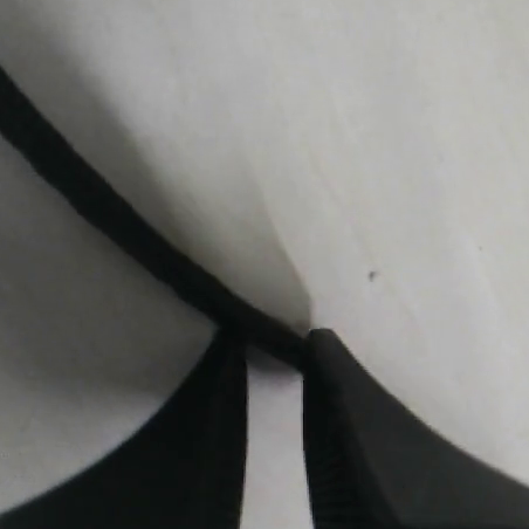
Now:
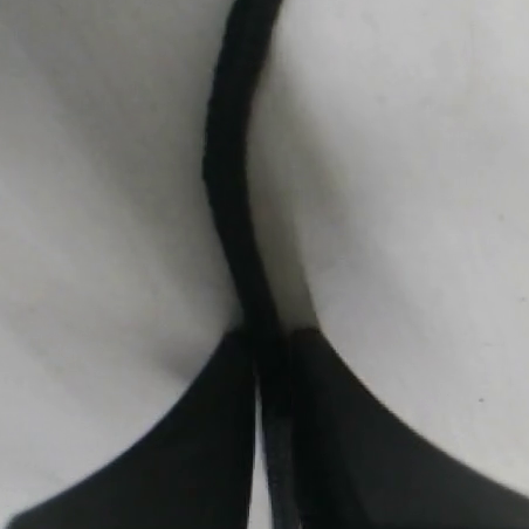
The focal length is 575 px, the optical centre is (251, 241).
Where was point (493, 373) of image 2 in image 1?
out of view
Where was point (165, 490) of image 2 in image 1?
on the gripper
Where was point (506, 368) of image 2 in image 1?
out of view
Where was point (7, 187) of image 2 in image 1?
out of view
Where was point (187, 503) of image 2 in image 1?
on the gripper
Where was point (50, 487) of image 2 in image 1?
out of view
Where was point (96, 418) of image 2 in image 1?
out of view
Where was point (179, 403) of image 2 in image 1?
on the gripper
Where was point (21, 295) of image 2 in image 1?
out of view
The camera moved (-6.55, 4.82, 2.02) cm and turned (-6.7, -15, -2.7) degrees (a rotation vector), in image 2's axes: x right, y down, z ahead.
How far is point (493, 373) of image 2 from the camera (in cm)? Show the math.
Match in image 1: out of view, so can't triangulate
Depth ~ 13.0 cm
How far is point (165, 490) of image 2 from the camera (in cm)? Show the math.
Match in image 1: it moves with the camera, so can't triangulate
Depth ~ 6.2 cm
